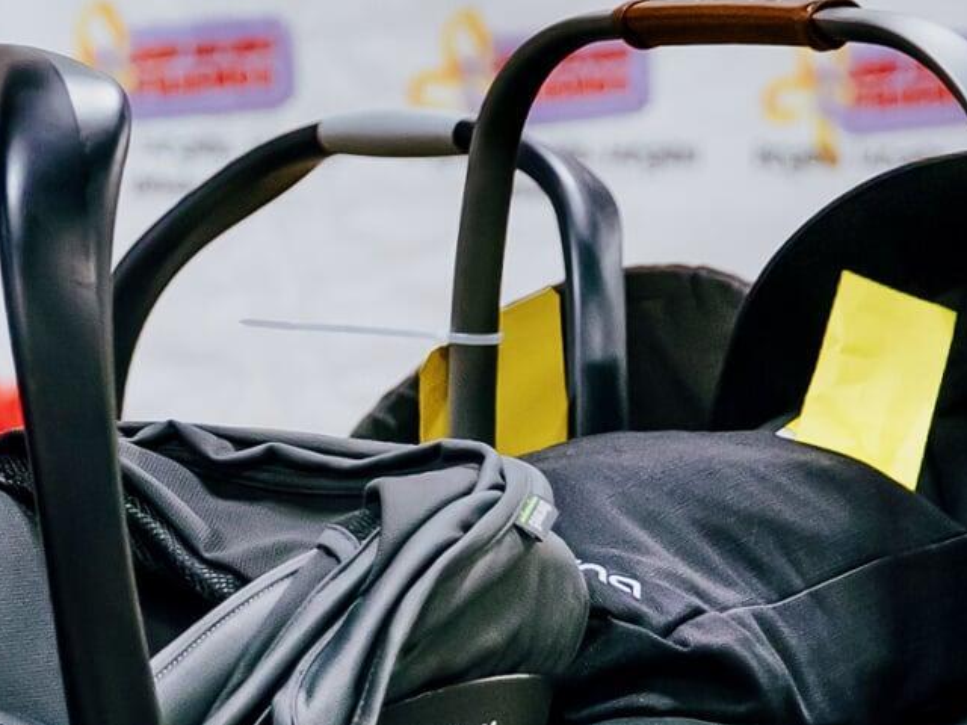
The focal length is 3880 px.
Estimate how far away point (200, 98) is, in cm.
360.5
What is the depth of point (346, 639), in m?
1.703
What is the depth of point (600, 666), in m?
1.817
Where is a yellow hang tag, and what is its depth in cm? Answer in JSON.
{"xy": [878, 378], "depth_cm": 205.3}
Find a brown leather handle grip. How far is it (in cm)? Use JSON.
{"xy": [726, 21], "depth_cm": 195.7}
